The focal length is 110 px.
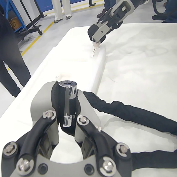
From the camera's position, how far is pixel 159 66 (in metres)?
0.34

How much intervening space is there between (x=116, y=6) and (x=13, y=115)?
40.9 cm

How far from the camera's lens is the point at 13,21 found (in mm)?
2325

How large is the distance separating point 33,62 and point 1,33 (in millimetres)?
1036

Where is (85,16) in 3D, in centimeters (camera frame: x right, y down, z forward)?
(-6.2, -149.9, 231.1)

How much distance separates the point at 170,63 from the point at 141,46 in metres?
0.11

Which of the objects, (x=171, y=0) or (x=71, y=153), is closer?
(x=71, y=153)

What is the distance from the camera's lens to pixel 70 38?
537 mm

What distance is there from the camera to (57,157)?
21.6cm

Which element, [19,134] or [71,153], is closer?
[71,153]

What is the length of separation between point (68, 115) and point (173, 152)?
0.20m

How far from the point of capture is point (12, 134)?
25.3 cm

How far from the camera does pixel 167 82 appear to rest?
1.006ft

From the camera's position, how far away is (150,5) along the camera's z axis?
200.8cm

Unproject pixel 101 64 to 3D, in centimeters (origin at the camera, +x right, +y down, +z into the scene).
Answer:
(3.7, -7.0, 33.7)

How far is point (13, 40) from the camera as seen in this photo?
722 mm

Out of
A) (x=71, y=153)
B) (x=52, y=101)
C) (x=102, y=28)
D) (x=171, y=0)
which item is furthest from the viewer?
(x=171, y=0)
